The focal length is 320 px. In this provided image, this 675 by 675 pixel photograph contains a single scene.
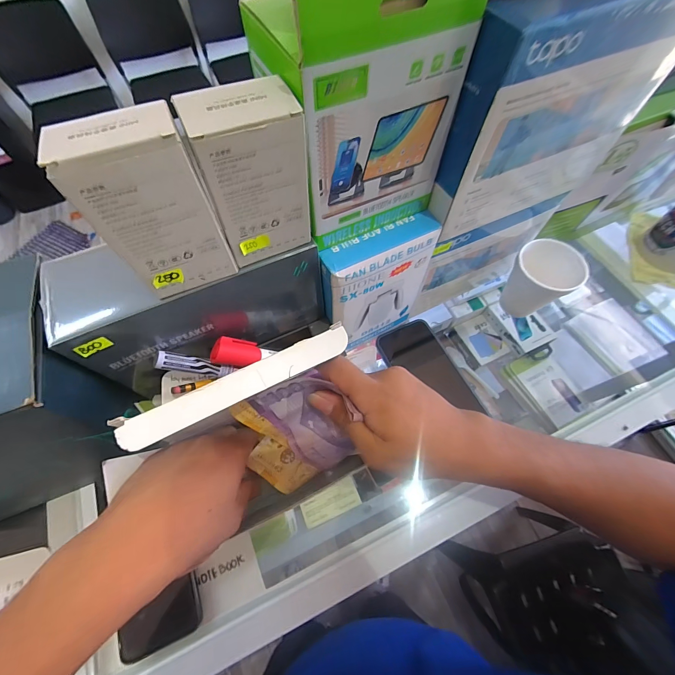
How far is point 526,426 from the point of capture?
0.660 meters

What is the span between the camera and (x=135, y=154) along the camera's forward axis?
0.146 m

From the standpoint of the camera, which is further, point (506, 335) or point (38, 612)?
point (506, 335)

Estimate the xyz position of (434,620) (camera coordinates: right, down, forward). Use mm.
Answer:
(338, 990, 1103)

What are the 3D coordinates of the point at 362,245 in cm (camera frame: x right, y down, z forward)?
(2.2, -8.0, 27.5)

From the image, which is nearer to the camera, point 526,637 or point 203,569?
point 203,569

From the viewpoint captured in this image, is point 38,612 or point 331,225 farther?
point 331,225

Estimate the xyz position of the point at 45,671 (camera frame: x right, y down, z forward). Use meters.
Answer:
(-0.130, 0.149, 0.141)

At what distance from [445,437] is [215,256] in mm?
215

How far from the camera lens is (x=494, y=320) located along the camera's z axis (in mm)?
669

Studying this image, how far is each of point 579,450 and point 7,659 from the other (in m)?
0.371

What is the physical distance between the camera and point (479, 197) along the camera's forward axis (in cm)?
26.8

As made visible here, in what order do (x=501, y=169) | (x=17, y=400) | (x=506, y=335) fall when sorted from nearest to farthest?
(x=17, y=400) < (x=501, y=169) < (x=506, y=335)

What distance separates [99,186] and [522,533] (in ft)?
4.988

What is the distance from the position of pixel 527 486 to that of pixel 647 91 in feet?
1.068

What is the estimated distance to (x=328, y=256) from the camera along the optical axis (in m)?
0.269

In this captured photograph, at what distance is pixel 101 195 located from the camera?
154mm

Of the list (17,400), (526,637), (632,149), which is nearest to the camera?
(17,400)

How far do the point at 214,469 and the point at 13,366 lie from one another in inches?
5.73

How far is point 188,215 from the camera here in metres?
0.183

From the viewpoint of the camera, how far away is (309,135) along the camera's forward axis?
0.182m

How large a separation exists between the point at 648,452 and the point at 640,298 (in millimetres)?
1397

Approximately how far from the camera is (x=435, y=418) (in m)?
0.243
